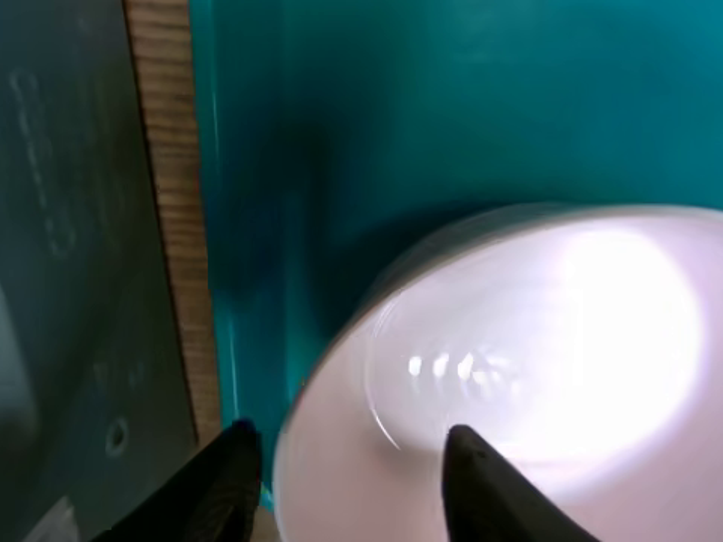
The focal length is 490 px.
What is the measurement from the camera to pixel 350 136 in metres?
0.12

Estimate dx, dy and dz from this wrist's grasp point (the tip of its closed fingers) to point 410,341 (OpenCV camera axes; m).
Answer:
(0.016, -0.014, 0.041)

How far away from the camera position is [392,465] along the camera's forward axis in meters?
0.14

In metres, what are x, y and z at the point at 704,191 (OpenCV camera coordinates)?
(0.087, -0.020, 0.124)

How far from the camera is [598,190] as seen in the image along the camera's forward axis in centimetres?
12.5

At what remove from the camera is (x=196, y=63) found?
0.350 feet

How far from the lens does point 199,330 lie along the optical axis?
14.3cm

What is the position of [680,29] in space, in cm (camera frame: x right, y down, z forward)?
(7.2, -5.5, 11.1)

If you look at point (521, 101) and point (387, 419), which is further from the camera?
point (387, 419)

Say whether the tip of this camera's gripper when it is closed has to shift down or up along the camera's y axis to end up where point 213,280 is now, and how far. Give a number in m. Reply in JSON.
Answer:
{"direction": "up", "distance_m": 0.031}

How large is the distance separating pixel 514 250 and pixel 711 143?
2.12 inches

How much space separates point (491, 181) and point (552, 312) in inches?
1.55

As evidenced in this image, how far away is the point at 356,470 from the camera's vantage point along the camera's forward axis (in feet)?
0.43

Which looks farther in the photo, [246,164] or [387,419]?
[387,419]

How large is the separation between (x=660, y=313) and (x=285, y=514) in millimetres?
108

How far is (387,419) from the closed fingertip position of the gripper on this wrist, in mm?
51

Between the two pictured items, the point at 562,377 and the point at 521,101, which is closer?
the point at 521,101

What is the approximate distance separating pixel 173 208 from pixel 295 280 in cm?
3.8

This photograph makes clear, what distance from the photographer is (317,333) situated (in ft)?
0.47

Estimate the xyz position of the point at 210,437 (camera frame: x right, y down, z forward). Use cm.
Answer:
(-4.9, 5.4, 15.7)

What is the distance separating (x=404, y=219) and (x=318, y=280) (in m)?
0.03

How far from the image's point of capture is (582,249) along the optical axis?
0.12 m

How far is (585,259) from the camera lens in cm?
12.7

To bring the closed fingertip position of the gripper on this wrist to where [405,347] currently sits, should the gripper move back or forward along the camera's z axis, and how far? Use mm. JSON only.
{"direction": "forward", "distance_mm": 42}
